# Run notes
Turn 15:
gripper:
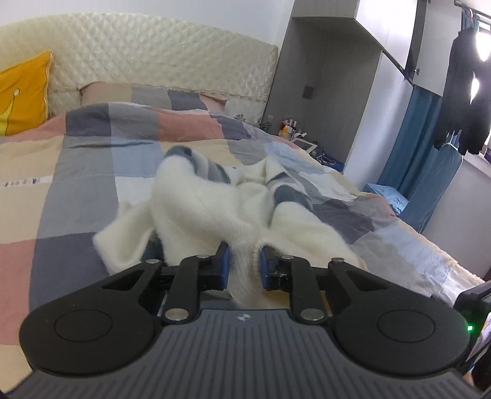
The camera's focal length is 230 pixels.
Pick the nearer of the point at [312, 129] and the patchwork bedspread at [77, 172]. patchwork bedspread at [77, 172]
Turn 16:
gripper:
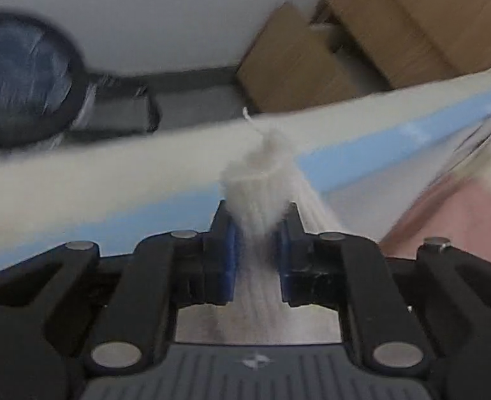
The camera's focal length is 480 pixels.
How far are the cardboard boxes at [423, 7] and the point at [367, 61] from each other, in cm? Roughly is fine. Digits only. 21
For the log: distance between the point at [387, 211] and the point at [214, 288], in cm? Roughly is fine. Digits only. 20
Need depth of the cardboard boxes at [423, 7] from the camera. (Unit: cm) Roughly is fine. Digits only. 81
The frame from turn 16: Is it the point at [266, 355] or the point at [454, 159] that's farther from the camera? point at [454, 159]
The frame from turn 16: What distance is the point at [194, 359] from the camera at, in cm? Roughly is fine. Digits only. 7
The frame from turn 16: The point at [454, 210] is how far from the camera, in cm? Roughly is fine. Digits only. 30
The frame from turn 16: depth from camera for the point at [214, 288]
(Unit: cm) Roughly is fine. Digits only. 10
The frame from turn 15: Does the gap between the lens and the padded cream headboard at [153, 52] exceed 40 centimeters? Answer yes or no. yes
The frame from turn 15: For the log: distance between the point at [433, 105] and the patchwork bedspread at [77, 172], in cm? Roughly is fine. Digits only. 243
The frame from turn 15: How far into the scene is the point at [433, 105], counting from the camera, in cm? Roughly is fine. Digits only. 144
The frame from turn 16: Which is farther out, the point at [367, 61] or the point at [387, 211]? point at [367, 61]
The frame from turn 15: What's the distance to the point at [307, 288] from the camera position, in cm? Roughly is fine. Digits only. 8
